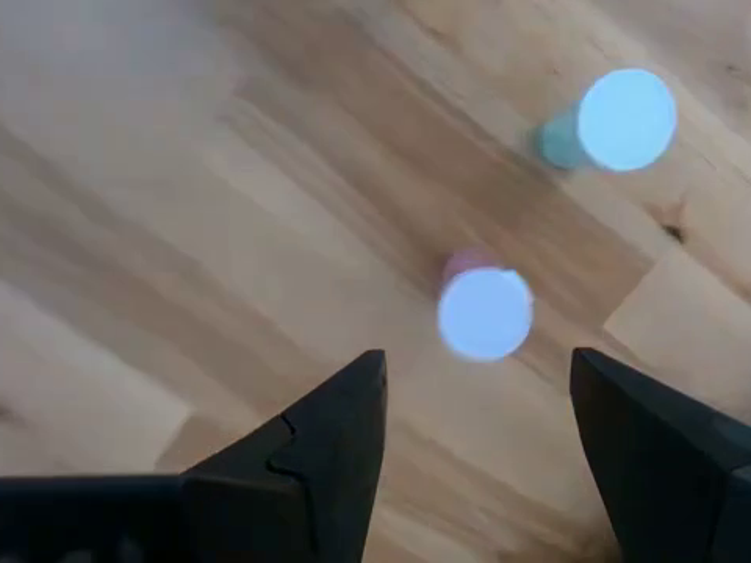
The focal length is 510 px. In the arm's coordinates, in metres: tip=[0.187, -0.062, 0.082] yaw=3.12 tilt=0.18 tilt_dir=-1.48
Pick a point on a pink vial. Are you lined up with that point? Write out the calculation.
Pink vial: at (485, 310)
Going straight down, the gripper lands at: (481, 329)
Offset right in the picture ≈ 0.001 m
Offset up in the picture ≈ 0.005 m
Picture right, in the arm's axes = (cos(yaw), sin(yaw)) = (cos(3.12), sin(3.12)) = (-1.000, 0.022)
Picture up, in the arm's axes = (-sin(yaw), cos(yaw)) = (-0.022, -1.000)
Move = offset right × picture right + offset up × picture up = 0.001 × (-1.000, 0.022) + 0.005 × (-0.022, -1.000) = (-0.001, -0.005) m
Goal = tip + move = (0.187, -0.062) + (-0.001, -0.005) = (0.186, -0.067) m
Length of the move = √((-0.001)² + (-0.005)²) = 0.005 m
Lined up (within 0.02 m)? 0.005 < 0.02, so yes
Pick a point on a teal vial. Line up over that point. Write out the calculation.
Teal vial: at (614, 121)
Going straight down, the gripper lands at: (481, 329)
Offset right in the picture ≈ 0.034 m
Offset up in the picture ≈ 0.057 m
Picture right, in the arm's axes = (cos(yaw), sin(yaw)) = (cos(3.12), sin(3.12)) = (-1.000, 0.022)
Picture up, in the arm's axes = (-sin(yaw), cos(yaw)) = (-0.022, -1.000)
Move = offset right × picture right + offset up × picture up = 0.034 × (-1.000, 0.022) + 0.057 × (-0.022, -1.000) = (-0.035, -0.056) m
Goal = tip + move = (0.187, -0.062) + (-0.035, -0.056) = (0.152, -0.118) m
Length of the move = √((-0.035)² + (-0.056)²) = 0.066 m
Lined up before moving (within 0.02 m)? 0.066 ≥ 0.02, so no
